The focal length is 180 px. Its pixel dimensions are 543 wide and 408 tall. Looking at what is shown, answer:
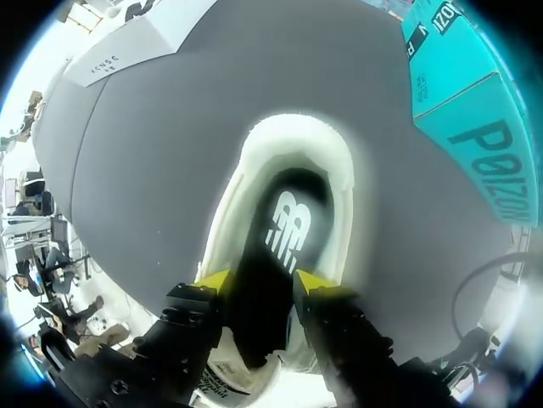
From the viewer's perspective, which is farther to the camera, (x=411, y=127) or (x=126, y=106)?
(x=126, y=106)

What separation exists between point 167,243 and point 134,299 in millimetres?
154

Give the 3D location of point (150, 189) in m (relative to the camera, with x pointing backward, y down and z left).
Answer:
(-0.190, -0.021, 0.144)

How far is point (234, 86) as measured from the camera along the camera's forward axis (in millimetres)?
170

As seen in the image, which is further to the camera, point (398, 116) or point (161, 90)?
point (161, 90)

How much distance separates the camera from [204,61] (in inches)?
6.75

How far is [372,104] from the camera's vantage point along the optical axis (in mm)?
155

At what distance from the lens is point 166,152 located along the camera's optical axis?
18.4 centimetres

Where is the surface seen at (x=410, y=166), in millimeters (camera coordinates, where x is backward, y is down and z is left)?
(-155, -46, -168)

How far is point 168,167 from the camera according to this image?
0.607ft

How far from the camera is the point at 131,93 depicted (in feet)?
0.614

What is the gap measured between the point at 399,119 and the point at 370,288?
205mm

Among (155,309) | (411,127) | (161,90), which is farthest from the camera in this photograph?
(155,309)

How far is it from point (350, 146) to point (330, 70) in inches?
3.95

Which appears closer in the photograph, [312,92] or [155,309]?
[312,92]

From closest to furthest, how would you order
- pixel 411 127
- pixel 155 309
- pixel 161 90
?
pixel 411 127 → pixel 161 90 → pixel 155 309

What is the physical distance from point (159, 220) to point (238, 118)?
5.91 inches

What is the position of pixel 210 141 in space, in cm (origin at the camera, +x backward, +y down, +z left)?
(-17.7, -6.9, 5.9)

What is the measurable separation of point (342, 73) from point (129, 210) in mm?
328

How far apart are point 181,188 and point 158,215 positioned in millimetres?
49

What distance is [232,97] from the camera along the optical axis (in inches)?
6.75

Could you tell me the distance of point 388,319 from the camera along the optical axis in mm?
169

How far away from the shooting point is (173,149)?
18.3 cm
